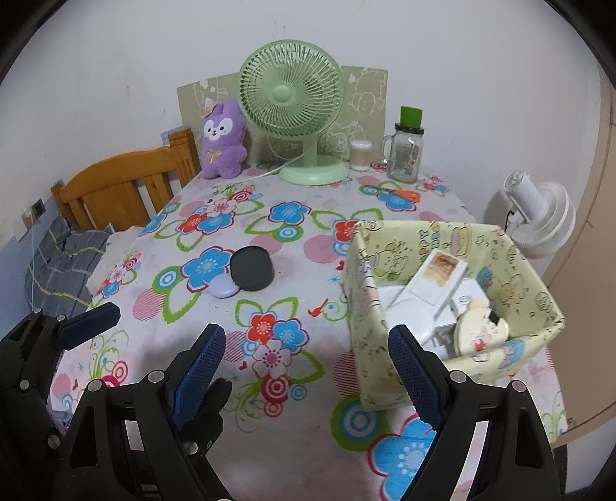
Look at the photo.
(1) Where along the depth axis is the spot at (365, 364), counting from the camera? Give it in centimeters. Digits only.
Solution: 16
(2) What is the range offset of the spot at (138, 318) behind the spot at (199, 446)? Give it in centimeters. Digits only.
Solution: 19
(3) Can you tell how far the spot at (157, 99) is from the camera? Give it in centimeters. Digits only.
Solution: 49
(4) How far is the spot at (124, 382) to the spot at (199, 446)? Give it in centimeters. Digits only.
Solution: 22
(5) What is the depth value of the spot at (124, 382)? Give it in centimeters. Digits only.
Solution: 19
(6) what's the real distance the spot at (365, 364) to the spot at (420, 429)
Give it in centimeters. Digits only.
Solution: 10
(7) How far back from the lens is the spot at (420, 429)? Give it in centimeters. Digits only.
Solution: 16
